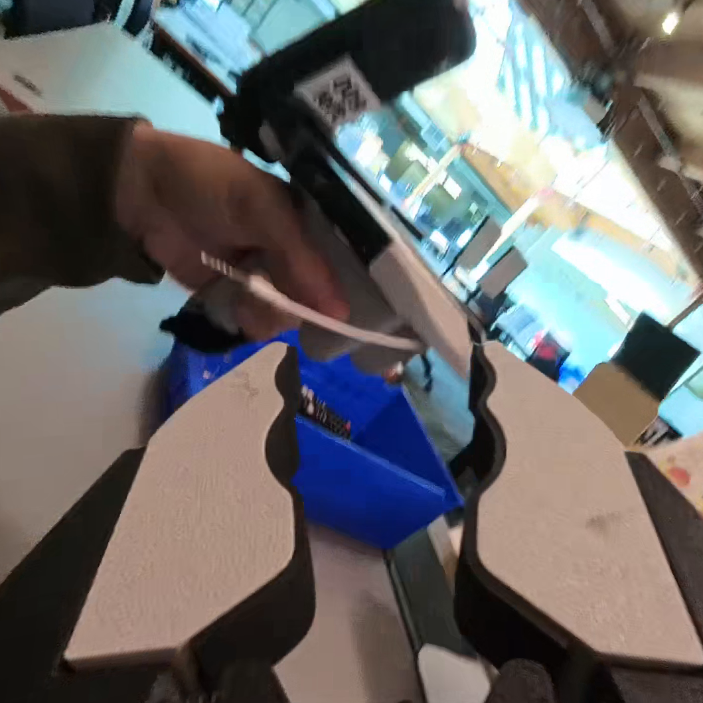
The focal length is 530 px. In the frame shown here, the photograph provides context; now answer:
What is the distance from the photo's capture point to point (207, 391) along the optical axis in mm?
109

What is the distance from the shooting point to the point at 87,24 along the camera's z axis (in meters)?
1.414

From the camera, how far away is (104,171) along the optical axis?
0.256m

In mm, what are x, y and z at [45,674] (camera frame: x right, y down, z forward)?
(-34, 37, 60)

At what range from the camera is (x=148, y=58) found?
1.603 meters

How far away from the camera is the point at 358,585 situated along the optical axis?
0.497 metres

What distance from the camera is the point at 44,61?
2.883 feet

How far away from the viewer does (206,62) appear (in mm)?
2749

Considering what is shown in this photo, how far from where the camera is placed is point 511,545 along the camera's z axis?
2.84 inches

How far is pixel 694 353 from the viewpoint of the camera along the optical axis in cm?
170.8
